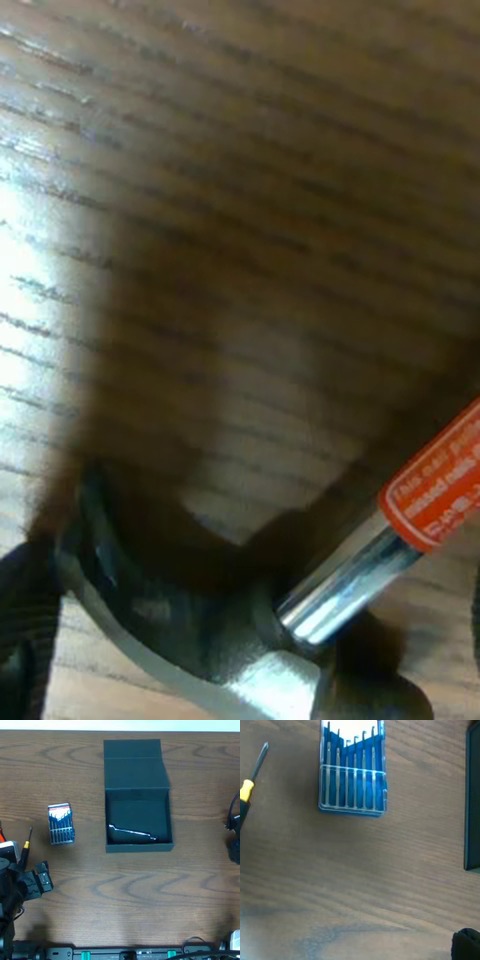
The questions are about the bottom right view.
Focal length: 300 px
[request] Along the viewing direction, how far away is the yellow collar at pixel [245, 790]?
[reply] Its depth is about 270 mm.
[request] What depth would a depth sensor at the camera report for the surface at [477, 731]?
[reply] Roughly 369 mm.
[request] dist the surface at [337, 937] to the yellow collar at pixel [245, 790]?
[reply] Somewhere around 165 mm.
